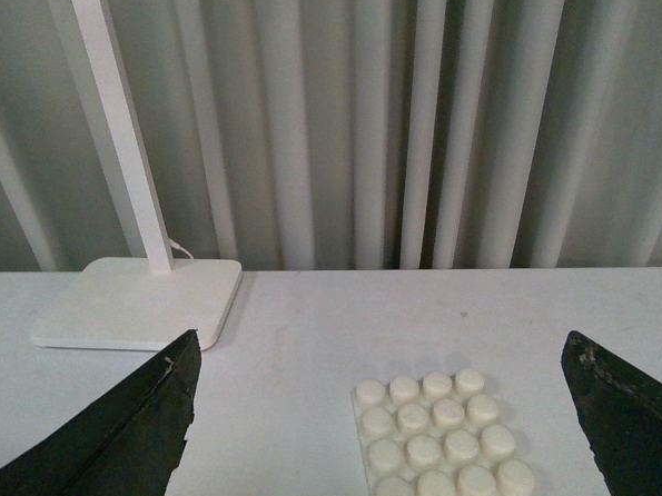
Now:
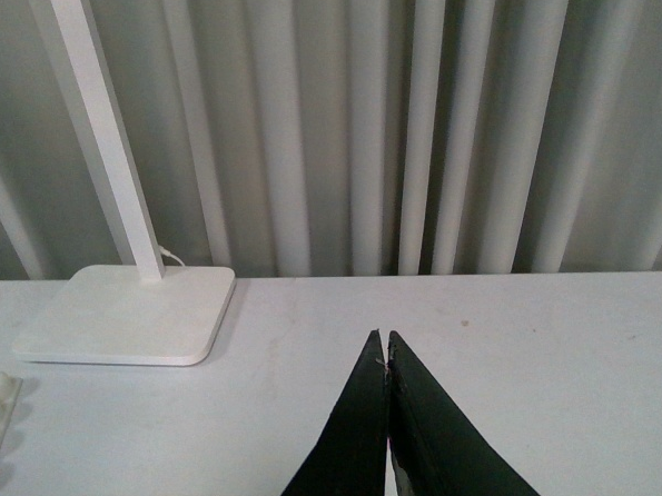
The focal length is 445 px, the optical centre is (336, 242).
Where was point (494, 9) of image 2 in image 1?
[493, 12]
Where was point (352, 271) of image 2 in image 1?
[354, 265]
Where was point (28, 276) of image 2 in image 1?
[41, 268]
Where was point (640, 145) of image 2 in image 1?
[635, 143]
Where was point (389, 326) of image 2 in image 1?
[391, 316]
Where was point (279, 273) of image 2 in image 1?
[284, 266]
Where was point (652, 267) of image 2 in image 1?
[647, 263]
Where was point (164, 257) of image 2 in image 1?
[173, 250]
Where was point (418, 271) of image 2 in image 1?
[419, 266]
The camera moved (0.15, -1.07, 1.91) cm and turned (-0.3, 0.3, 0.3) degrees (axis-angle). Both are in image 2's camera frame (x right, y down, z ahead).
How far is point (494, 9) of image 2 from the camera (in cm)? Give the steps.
Match in image 1: (493, 12)
Lens distortion: small
Corrected for the turn = (493, 12) rotated by (0.3, -0.3, -0.3) degrees = (490, 9)
Shift in x = 490 − 494 = -4 px, too small to triangulate
Depth ≈ 44.8 cm
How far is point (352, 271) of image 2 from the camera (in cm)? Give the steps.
Match in image 1: (354, 265)
Lens distortion: small
Corrected for the turn = (354, 265) rotated by (0.3, -0.3, -0.3) degrees = (352, 263)
Shift in y = 263 − 271 = -8 px, too small to triangulate
Depth ≈ 64.6 cm
